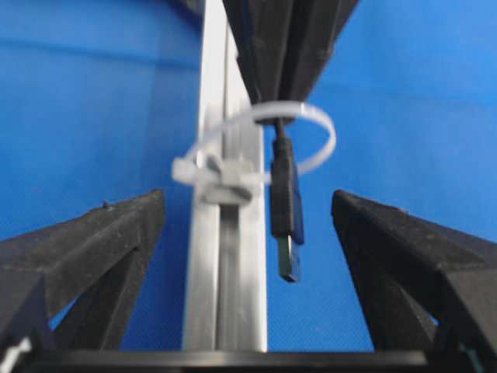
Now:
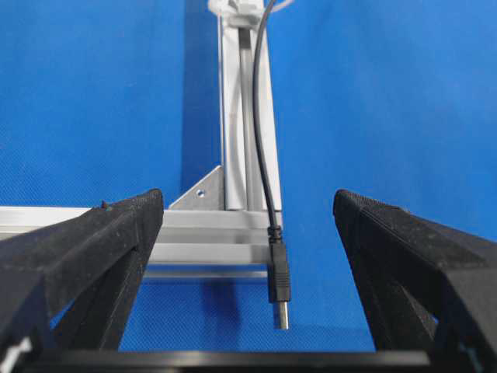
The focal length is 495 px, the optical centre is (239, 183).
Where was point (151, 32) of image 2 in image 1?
[86, 187]
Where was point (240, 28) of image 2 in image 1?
[224, 204]
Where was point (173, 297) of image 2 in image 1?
out of view
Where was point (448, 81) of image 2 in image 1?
out of view
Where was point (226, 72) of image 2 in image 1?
[194, 298]
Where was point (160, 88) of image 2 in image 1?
hidden
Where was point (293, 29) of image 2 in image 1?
[310, 178]
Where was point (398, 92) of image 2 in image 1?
hidden
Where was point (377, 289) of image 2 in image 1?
on the gripper
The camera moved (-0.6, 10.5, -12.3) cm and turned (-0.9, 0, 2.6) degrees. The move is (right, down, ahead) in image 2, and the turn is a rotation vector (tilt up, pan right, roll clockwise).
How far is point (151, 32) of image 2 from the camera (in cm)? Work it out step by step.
Same point in image 1: (86, 187)
Lens distortion: small
Without the rotation = (86, 187) rotated by (0.9, 0, -2.6) degrees = (86, 186)
Shift in y = 186 − 32 = 154 px
Pixels from centre = 186 − 183 = 3 px
Depth = (focal length × move down − pixels from centre × move ahead) / shift = (495 × 10.5 − 3 × (-12.3)) / 154 = (5197.5 − (-36.9)) / 154 = 5234.4 / 154 = 34.0 cm
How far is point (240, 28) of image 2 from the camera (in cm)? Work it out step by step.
Same point in image 1: (224, 204)
Lens distortion: small
Without the rotation = (224, 204) rotated by (0.9, 0, -2.6) degrees = (225, 197)
Shift in y = 197 − 28 = 169 px
Pixels from centre = 197 − 183 = 14 px
Depth = (focal length × move down − pixels from centre × move ahead) / shift = (495 × 10.5 − 14 × (-12.3)) / 169 = (5197.5 − (-172.2)) / 169 = 5369.7 / 169 = 31.8 cm
